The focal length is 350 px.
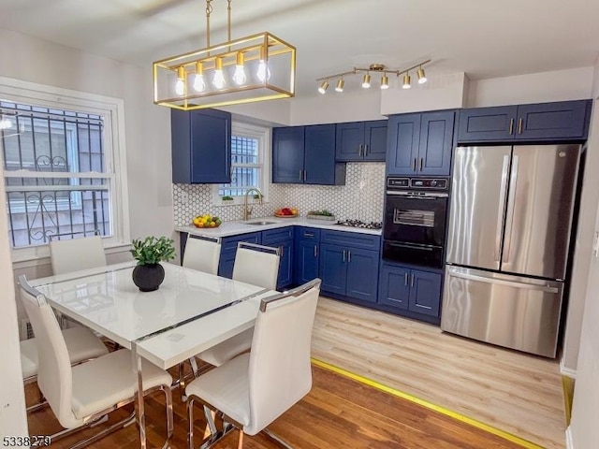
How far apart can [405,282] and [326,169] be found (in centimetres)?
171

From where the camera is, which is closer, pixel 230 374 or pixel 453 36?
pixel 230 374

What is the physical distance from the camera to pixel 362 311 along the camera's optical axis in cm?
393

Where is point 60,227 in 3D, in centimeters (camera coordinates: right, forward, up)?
(-203, 300, -3)

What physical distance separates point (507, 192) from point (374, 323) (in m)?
1.75

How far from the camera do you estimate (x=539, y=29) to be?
91.6 inches

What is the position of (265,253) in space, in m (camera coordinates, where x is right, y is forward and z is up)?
(-0.25, 2.54, -0.21)

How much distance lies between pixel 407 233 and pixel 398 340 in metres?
1.07

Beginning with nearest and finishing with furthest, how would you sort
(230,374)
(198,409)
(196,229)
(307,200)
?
1. (230,374)
2. (198,409)
3. (196,229)
4. (307,200)

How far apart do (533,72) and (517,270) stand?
1.82 m

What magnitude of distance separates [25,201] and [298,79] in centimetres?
266

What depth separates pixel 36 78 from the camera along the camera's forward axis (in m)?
2.65

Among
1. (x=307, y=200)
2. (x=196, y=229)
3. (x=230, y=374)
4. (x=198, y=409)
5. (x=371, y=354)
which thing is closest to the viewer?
(x=230, y=374)

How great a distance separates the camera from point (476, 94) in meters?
3.54

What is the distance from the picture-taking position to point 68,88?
2.83 metres

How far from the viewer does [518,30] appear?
7.70 ft

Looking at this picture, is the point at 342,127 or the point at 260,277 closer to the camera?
the point at 260,277

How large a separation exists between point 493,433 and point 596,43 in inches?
109

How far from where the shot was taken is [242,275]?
262cm

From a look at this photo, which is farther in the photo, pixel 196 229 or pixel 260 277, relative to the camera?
pixel 196 229

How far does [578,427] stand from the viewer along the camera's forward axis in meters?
1.82

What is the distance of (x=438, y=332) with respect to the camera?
3.45m

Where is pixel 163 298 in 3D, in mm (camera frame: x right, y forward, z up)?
(-795, 2061, -435)
